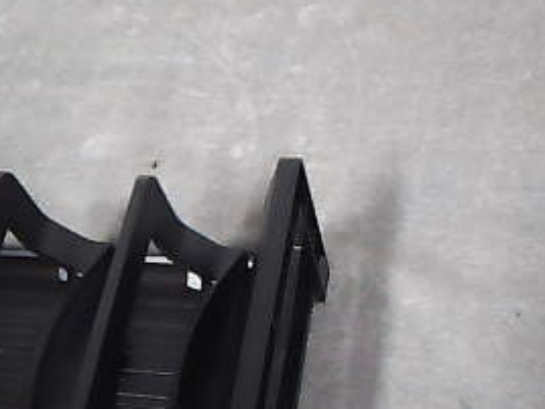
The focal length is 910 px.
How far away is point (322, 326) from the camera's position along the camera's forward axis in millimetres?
356

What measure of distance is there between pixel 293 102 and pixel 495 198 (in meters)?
0.103

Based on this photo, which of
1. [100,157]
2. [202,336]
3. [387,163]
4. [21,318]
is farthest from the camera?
[100,157]

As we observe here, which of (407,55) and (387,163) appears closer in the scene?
(387,163)

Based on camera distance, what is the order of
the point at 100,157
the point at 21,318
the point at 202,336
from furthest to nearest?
the point at 100,157 → the point at 21,318 → the point at 202,336

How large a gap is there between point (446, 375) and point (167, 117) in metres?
0.180

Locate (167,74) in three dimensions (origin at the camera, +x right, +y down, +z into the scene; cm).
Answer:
(-5.1, -6.3, 44.6)

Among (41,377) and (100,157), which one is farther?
(100,157)

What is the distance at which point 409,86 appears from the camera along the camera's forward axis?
41.7 centimetres

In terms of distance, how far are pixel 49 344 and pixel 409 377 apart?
0.443 feet

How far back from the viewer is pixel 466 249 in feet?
1.196

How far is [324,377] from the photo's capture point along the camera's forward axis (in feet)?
1.128

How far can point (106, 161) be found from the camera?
42.1cm

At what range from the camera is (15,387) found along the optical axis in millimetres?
347

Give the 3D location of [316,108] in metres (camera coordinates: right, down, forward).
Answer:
(0.020, -0.043, 0.418)

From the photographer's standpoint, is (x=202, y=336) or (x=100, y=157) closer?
(x=202, y=336)

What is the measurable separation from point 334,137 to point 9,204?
15.0cm

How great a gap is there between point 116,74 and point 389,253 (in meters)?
0.171

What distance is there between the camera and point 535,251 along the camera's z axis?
35.9cm

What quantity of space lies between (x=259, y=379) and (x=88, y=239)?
126 mm

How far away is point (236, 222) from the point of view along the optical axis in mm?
390

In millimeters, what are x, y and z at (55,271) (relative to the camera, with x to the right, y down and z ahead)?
(-87, 27, 366)

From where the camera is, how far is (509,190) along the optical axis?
0.377m
